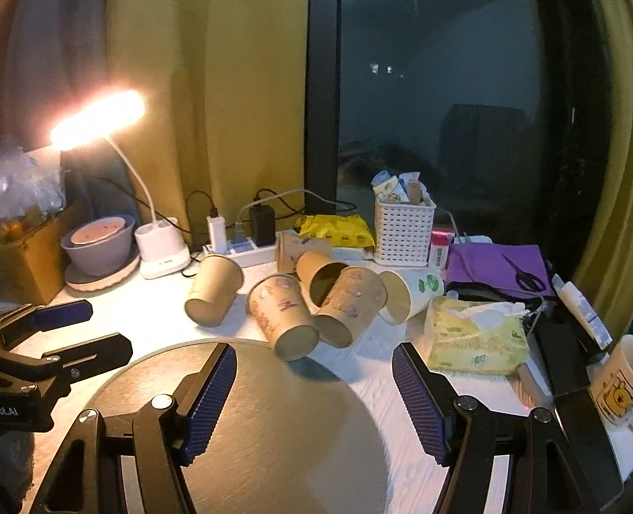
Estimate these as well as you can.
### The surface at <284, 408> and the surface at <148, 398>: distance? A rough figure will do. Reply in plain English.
roughly 15 cm

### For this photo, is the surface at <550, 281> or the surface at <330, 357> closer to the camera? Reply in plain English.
the surface at <330, 357>

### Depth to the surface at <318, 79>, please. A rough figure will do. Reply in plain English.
Around 46 cm.

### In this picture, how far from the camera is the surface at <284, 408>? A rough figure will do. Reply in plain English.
The depth is 24 cm.

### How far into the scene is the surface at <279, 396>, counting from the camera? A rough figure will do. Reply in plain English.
Approximately 25 cm.

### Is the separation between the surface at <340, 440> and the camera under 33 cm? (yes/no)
yes

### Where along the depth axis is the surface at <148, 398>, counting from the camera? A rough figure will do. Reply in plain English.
The surface at <148, 398> sits about 23 cm away.

